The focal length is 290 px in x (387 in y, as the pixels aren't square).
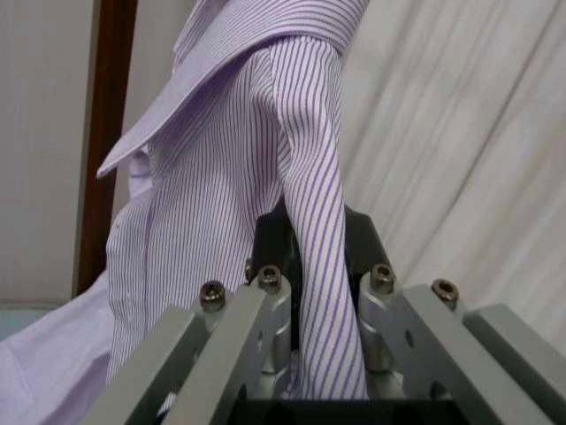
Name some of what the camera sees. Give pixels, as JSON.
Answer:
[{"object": "pale curtain", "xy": [460, 134]}, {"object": "striped shirt", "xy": [222, 160]}, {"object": "turned collar", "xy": [189, 83]}]

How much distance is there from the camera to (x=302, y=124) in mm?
112

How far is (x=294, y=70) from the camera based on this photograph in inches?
4.53

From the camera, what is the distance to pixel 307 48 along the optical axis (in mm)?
118

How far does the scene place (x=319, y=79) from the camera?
11.5 centimetres

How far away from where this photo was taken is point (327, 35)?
121 mm
